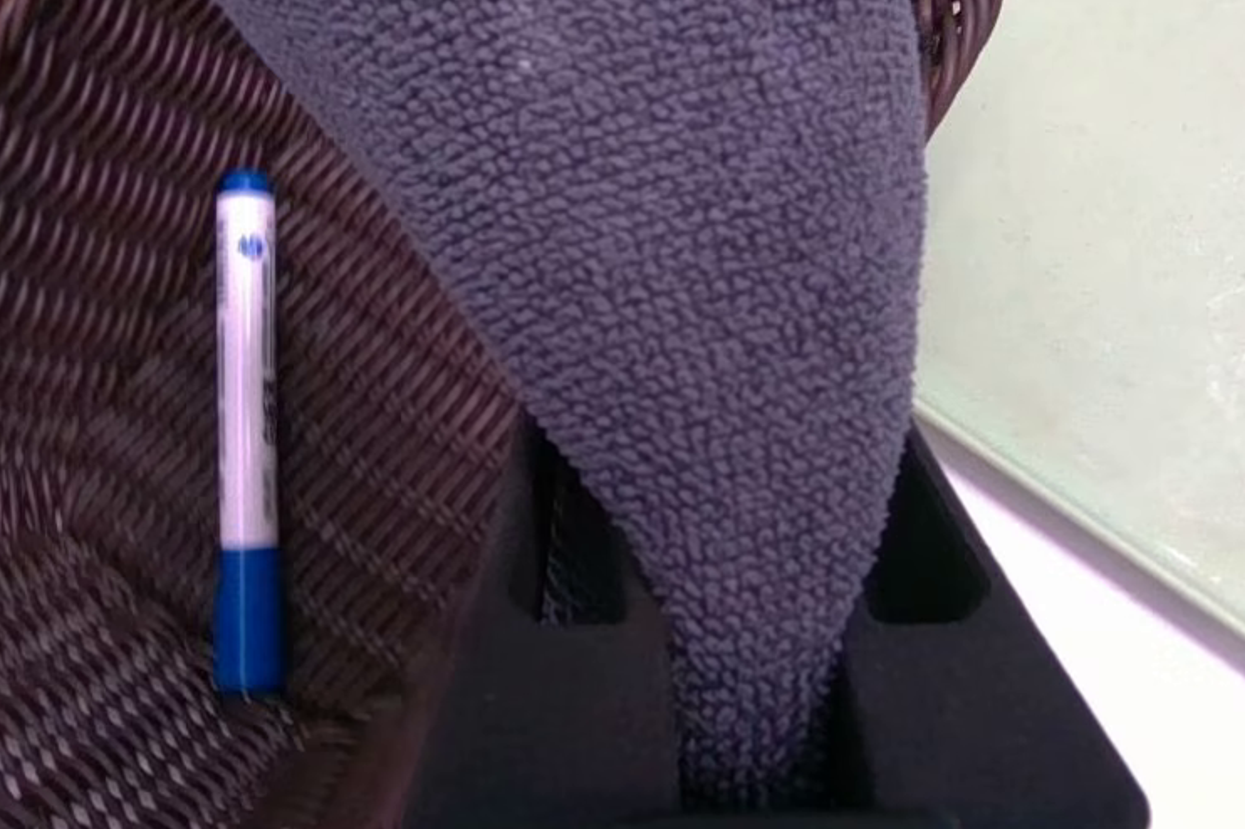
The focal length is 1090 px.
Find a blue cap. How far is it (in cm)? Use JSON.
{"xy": [247, 601], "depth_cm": 29.8}
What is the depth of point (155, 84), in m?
0.290
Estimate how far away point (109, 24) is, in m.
0.270
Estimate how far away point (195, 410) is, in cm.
32.9
